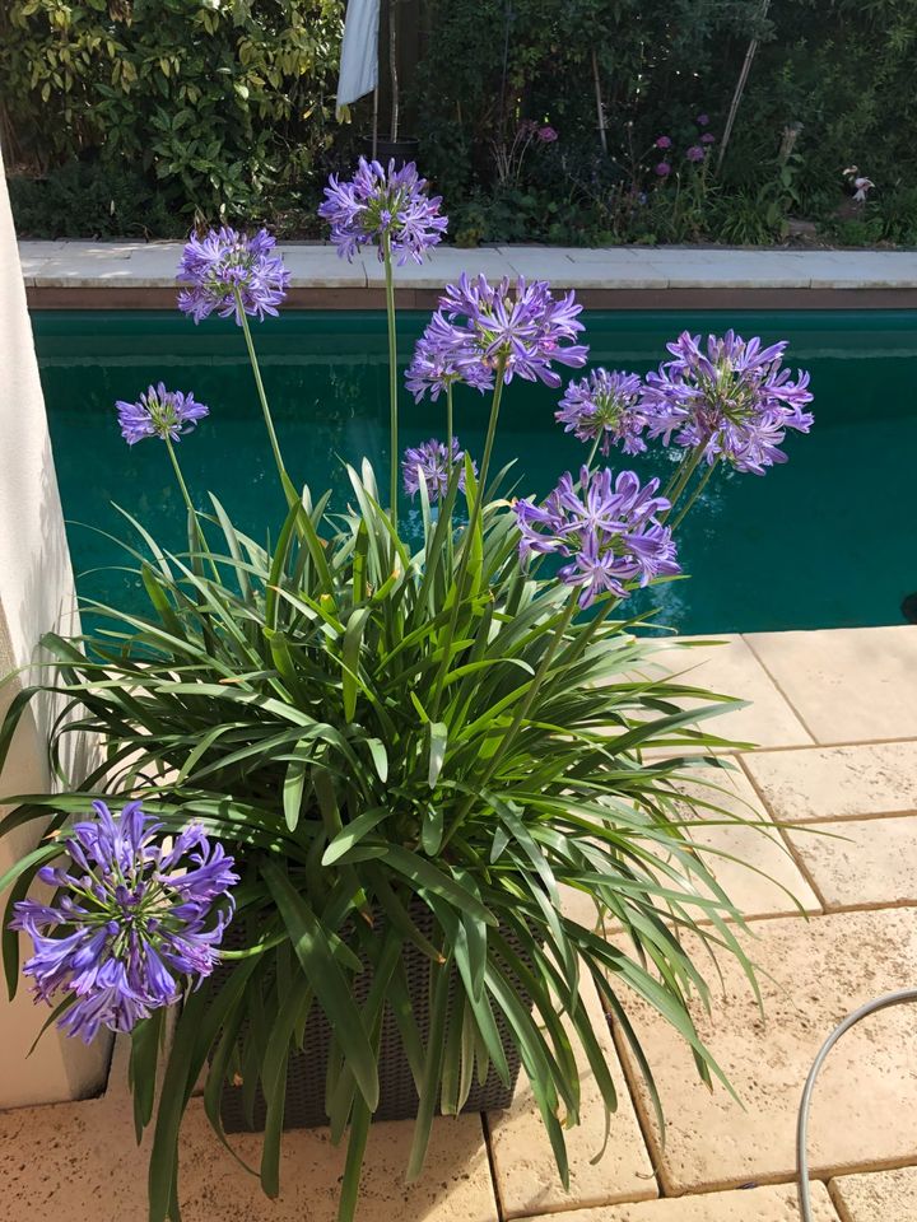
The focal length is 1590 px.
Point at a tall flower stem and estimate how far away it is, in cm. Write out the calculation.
Location: (469, 536)
Endpoints: (433, 717), (504, 358)
Size in pixels = sqrt((504 - 433)**2 + (717 - 358)**2) = 366 px
True size ~ 44.2 cm
Depth = focal length * true size / size in pixels = 1590 * 44.2 / 366 = 192.0 cm
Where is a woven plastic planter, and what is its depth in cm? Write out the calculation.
Location: (389, 1058)
Endpoints: (223, 1119), (521, 954)
Size in pixels = sqrt((521 - 223)**2 + (1119 - 954)**2) = 341 px
True size ~ 42.7 cm
Depth = focal length * true size / size in pixels = 1590 * 42.7 / 341 = 199.1 cm
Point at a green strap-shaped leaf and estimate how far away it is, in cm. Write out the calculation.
Location: (325, 980)
Endpoints: (269, 861), (376, 1105)
Size in pixels = sqrt((376 - 269)**2 + (1105 - 861)**2) = 266 px
True size ~ 29.2 cm
Depth = focal length * true size / size in pixels = 1590 * 29.2 / 266 = 174.5 cm
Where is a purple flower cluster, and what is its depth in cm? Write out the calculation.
Location: (125, 919)
Endpoints: (59, 1024), (196, 828)
Size in pixels = sqrt((196 - 59)**2 + (1024 - 828)**2) = 239 px
True size ~ 22.2 cm
Depth = focal length * true size / size in pixels = 1590 * 22.2 / 239 = 147.7 cm
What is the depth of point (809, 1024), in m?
2.237
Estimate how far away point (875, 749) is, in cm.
283.2
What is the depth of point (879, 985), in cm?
230.6
